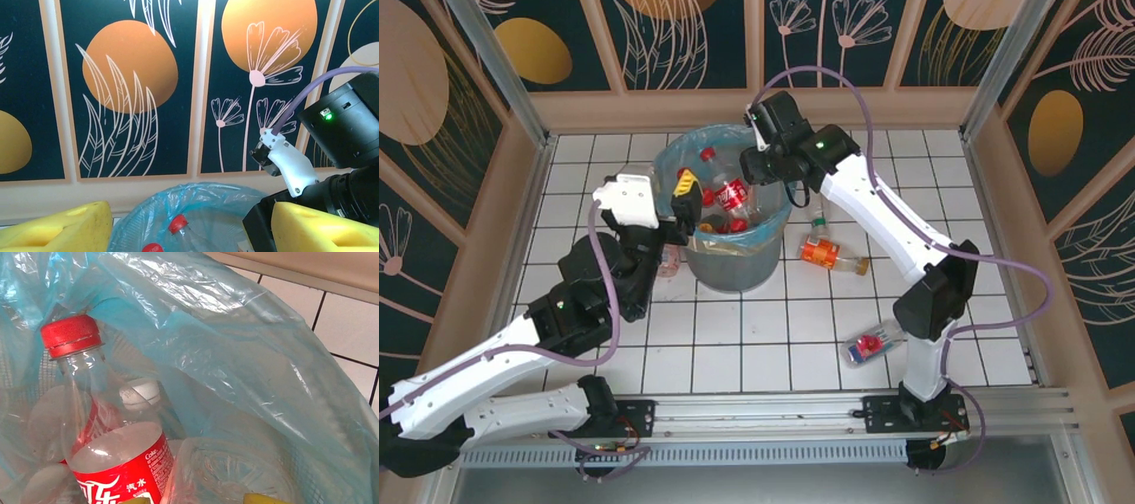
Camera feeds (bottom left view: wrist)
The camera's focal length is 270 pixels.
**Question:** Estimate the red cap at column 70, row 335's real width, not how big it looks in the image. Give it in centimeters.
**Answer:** I'd estimate 1.8cm.

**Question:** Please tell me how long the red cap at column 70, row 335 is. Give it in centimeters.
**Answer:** I'd guess 2.9cm.

